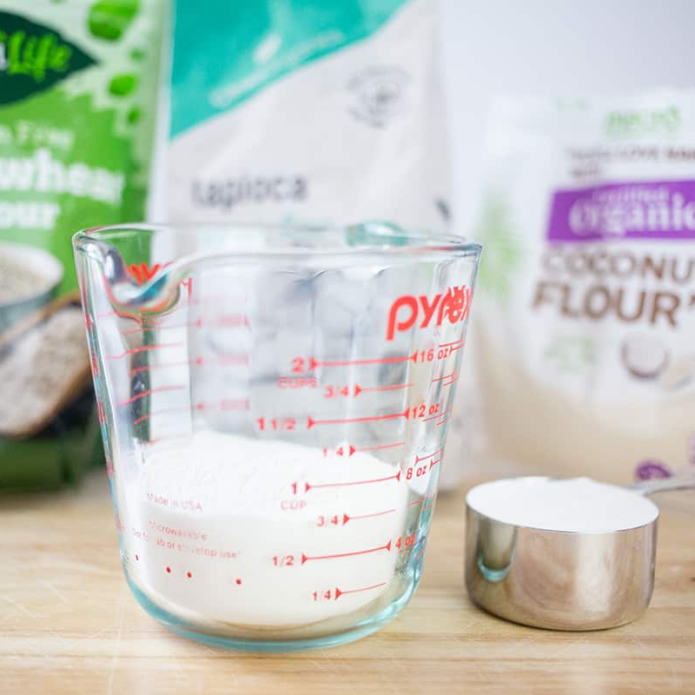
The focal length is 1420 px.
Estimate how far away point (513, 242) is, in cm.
58.3
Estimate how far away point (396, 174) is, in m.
0.574
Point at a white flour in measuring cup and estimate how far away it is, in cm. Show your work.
Location: (263, 529)
Opposite edges: (123, 526), (413, 539)
Apparent span = sqrt((413 - 123)^2 + (539 - 526)^2) = 290 px
Real span ≈ 8.2 cm
Depth = focal length * real span / apparent span = 1420 * 8.2 / 290 = 40.2 cm
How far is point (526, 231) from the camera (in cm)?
58.0
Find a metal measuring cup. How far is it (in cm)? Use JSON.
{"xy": [583, 559], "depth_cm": 42.2}
